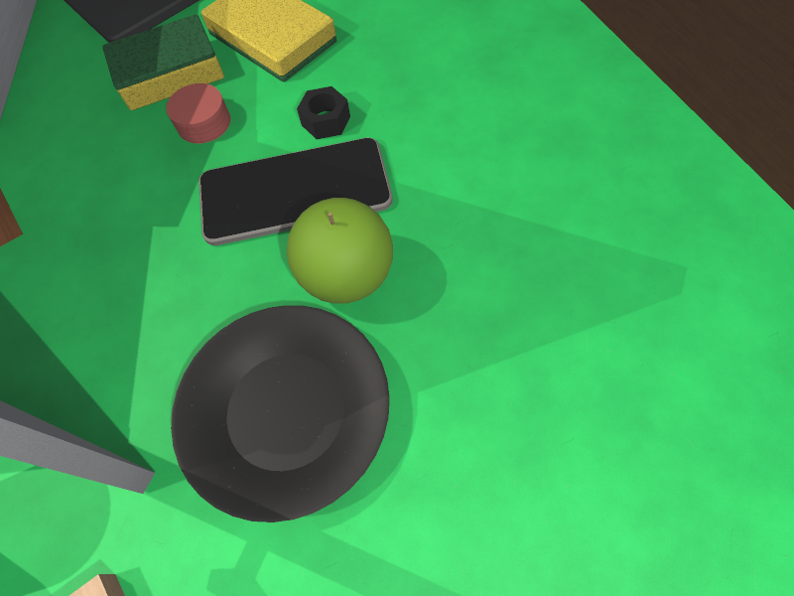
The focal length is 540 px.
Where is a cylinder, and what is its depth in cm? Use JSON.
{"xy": [198, 112], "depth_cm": 46.8}
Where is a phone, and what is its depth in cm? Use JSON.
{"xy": [289, 189], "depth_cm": 44.4}
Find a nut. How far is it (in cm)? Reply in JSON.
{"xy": [323, 104], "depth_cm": 48.5}
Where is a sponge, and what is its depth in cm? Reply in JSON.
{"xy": [272, 32], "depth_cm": 50.6}
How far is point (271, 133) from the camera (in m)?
0.484
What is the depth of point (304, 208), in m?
0.435
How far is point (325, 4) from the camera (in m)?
0.559
